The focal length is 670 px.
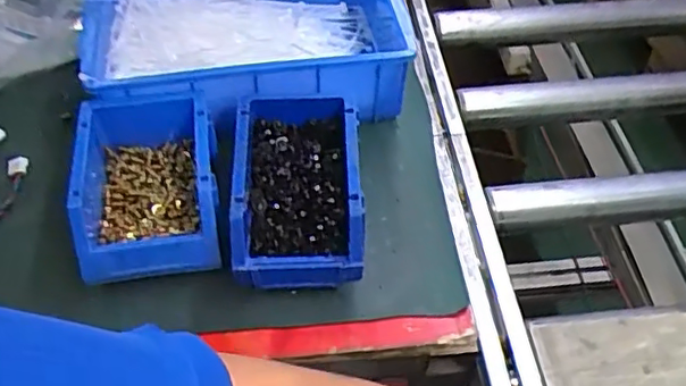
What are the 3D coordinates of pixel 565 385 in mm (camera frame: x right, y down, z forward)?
(168, 145, 508)

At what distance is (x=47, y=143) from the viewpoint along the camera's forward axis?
2.138ft

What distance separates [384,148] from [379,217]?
0.260 ft

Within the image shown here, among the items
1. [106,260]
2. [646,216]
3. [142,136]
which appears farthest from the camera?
[646,216]

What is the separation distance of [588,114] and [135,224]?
51.6 centimetres

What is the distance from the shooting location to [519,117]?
76.3cm

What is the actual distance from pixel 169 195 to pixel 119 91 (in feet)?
0.32

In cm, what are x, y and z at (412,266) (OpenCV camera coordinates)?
(5.8, 6.0, 55.5)

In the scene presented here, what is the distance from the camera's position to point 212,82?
0.57 m

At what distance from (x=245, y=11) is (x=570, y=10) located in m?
0.44

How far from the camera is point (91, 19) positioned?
0.67m

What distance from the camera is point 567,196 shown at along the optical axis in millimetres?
656

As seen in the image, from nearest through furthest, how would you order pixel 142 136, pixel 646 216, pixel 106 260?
pixel 106 260 → pixel 142 136 → pixel 646 216

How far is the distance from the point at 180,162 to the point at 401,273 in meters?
0.22

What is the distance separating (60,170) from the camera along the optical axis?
24.55 inches

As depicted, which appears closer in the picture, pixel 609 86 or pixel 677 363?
pixel 677 363

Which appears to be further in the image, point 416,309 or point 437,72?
point 437,72

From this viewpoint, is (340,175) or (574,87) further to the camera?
(574,87)

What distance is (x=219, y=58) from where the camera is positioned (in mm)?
611

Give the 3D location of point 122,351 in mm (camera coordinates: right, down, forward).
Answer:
(-100, 72, 306)

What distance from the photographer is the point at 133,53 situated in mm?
632

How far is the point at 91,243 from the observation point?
1.678 ft

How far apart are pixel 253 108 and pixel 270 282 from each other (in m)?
0.15
